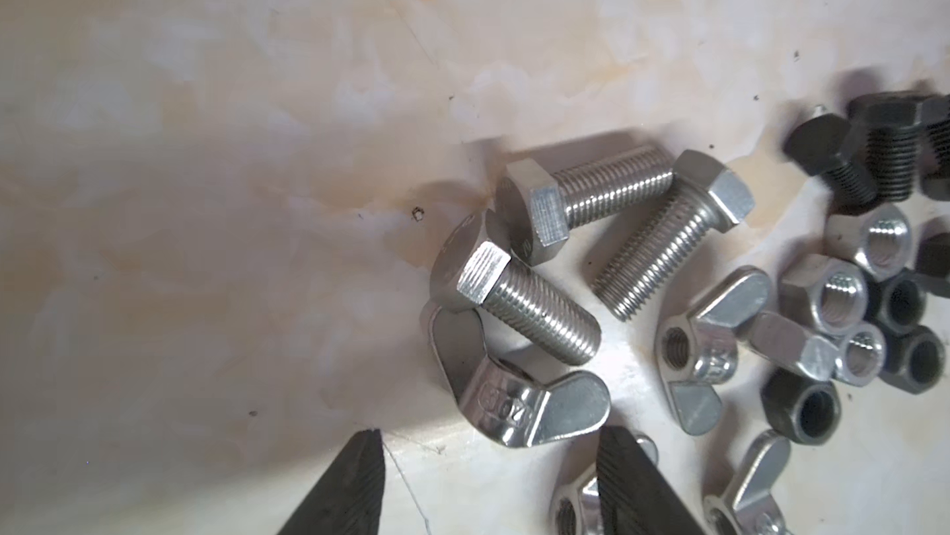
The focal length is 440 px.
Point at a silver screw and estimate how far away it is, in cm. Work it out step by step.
Pixel: (711, 200)
Opposite edges: (600, 298), (729, 169)
Apparent size = sqrt((729 - 600)^2 + (298 - 169)^2) = 182 px
Real size: about 5.1 cm
Distance = focal length * real size / apparent size = 440 * 5.1 / 182 = 12.3 cm
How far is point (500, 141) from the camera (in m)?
0.13
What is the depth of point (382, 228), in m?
0.12
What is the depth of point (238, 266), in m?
0.12
